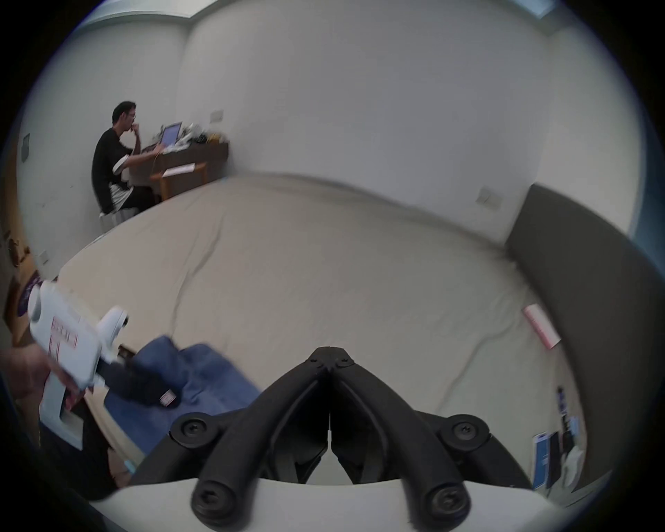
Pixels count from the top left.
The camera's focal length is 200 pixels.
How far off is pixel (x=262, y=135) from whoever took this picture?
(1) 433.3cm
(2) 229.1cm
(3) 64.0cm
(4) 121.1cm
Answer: (4)
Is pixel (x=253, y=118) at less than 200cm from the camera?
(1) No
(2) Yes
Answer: (2)
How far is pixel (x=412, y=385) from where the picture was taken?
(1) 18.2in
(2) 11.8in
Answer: (2)
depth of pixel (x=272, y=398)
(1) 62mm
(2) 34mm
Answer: (1)
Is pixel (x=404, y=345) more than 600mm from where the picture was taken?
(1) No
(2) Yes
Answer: (1)
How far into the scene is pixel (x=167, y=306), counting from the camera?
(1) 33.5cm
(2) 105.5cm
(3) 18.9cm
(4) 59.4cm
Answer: (1)
